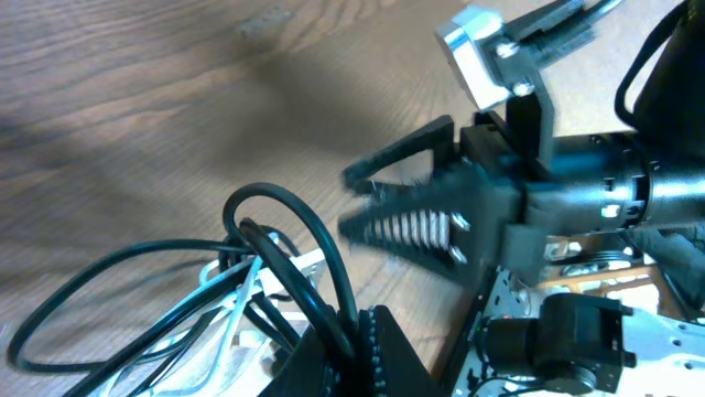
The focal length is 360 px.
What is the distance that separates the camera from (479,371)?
409mm

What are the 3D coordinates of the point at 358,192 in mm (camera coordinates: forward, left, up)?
(228, -2, 4)

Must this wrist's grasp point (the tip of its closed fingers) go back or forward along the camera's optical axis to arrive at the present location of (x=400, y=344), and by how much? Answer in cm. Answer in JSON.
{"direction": "back", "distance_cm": 2.4}

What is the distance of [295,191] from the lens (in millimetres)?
359

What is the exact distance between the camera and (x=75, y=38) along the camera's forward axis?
0.273 m

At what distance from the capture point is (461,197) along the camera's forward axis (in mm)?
160

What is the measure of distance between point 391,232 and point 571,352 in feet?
0.857

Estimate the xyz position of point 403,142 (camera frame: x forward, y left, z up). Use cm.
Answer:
(22.0, -3.0, 3.4)

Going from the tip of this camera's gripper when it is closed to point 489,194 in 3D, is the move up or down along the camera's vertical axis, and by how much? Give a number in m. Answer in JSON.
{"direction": "up", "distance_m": 0.036}

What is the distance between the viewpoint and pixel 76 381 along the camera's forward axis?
0.220 m

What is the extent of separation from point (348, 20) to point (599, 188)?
0.414 m

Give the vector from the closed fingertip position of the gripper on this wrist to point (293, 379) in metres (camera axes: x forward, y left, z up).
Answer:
(-0.036, 0.009, 0.004)

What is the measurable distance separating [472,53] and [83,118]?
0.274 m

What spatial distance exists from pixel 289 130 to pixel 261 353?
21.4 cm

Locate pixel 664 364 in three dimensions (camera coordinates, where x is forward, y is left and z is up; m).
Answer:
(0.296, -0.259, -0.138)

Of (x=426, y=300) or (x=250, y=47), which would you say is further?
(x=426, y=300)

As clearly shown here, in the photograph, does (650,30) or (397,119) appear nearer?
(397,119)

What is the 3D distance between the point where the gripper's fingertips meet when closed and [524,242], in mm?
105

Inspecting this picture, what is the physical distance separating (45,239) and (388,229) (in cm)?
22.4

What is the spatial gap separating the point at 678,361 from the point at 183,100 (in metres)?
0.473

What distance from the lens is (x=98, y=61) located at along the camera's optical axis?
10.97 inches

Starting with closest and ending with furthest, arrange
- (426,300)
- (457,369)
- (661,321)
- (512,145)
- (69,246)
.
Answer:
1. (512,145)
2. (69,246)
3. (661,321)
4. (457,369)
5. (426,300)

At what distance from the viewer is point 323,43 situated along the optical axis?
0.442 meters

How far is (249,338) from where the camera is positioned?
11.33 inches

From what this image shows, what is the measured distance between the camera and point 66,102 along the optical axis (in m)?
0.258

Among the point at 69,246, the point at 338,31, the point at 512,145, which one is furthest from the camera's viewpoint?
the point at 338,31

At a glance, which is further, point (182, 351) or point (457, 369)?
point (457, 369)
